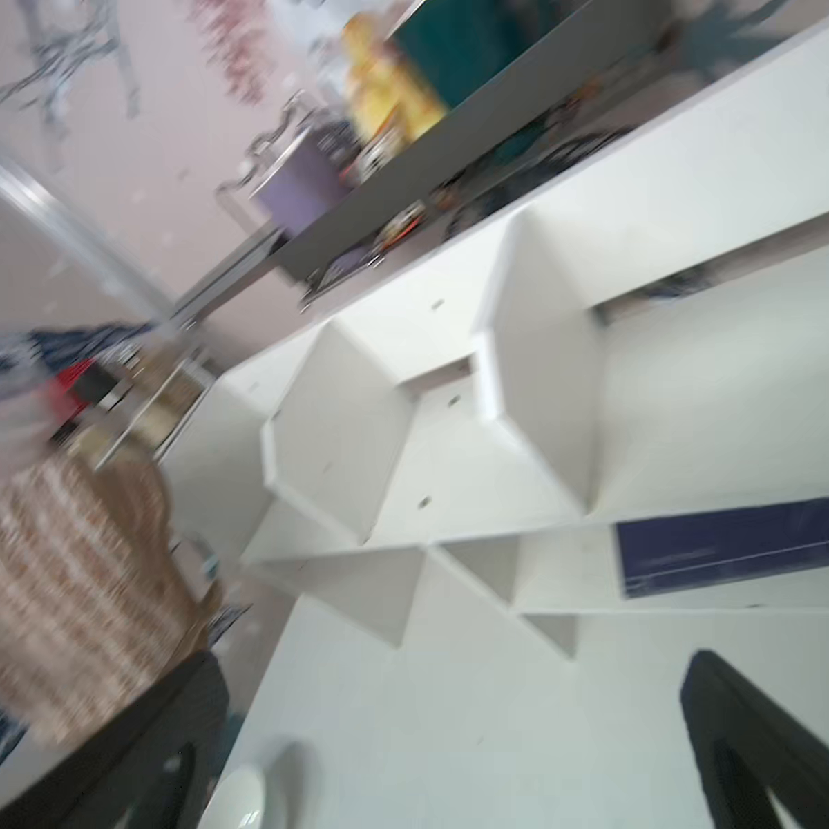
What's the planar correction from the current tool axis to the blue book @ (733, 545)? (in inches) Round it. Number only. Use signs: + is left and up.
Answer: (-7, -5)
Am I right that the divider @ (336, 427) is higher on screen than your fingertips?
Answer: yes
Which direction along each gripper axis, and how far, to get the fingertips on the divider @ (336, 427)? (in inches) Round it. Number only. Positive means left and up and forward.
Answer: (4, -4, 11)
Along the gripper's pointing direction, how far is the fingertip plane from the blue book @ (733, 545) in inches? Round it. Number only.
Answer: 7
